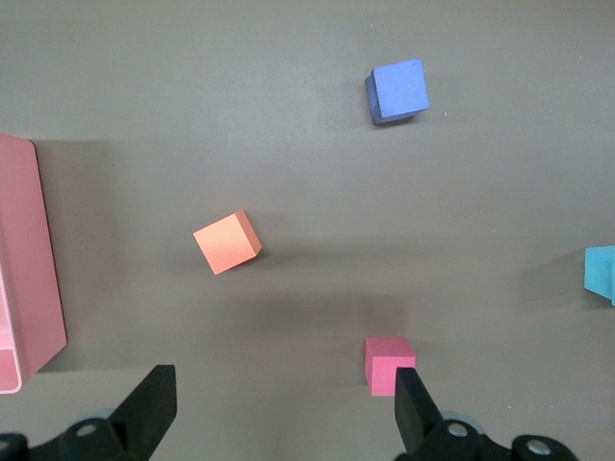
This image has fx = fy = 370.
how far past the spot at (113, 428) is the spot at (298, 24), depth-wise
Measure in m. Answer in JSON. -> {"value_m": 0.370}
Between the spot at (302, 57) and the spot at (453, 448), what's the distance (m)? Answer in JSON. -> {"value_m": 0.486}
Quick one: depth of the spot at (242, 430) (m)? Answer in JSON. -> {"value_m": 0.578}
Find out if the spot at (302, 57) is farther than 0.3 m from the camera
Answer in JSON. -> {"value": true}
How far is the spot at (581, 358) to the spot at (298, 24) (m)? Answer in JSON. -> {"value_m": 0.639}
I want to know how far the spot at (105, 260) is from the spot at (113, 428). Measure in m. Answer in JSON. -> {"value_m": 0.481}
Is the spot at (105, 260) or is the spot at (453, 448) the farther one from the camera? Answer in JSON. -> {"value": "spot at (105, 260)"}
